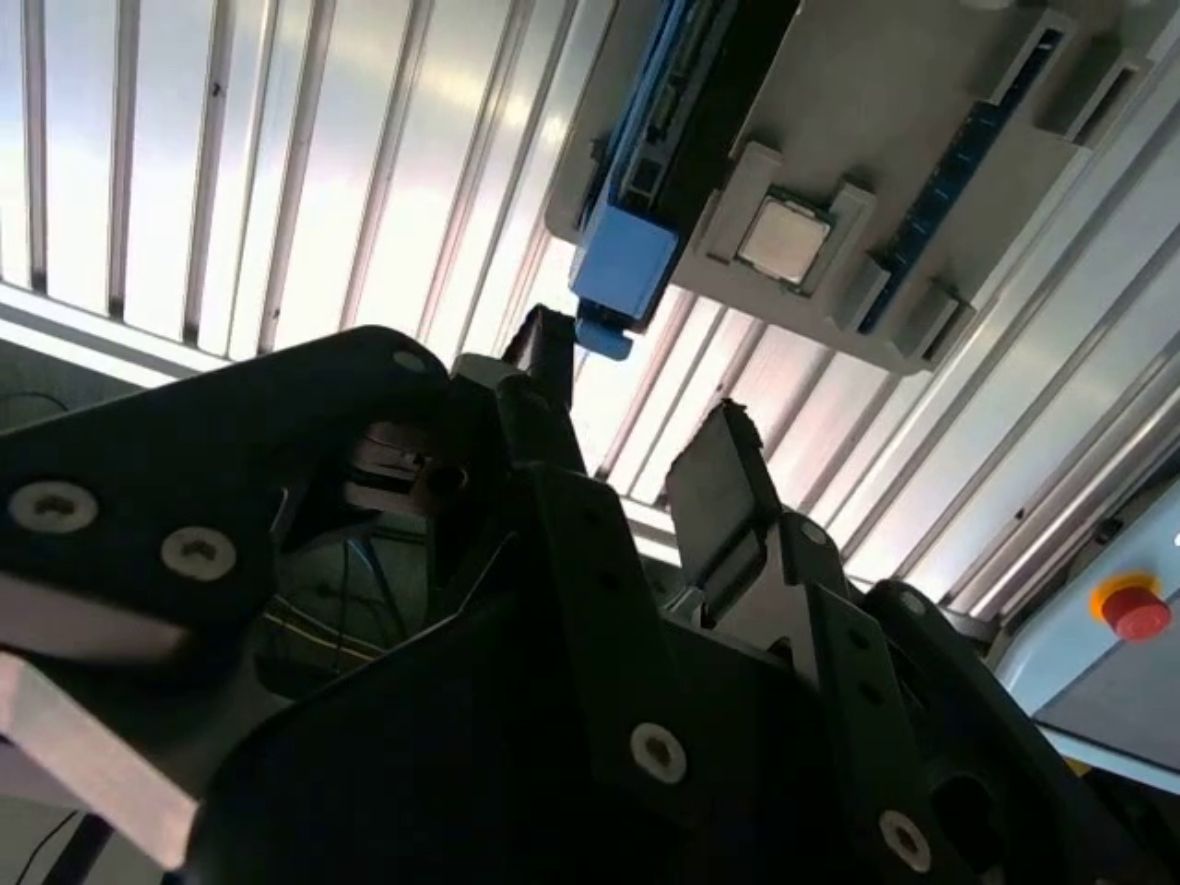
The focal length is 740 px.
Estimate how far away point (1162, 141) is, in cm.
32.1
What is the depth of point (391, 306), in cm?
38.2
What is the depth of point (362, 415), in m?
0.094
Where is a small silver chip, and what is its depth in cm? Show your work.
Position in the image: (784, 238)
Endpoints: (768, 273), (801, 206)
Apparent span = sqrt((801 - 768)^2 + (273 - 206)^2) = 75 px
Actual span: about 3.3 cm
Distance from the camera = focal length * actual span / apparent span = 740 * 3.3 / 75 = 32.6 cm
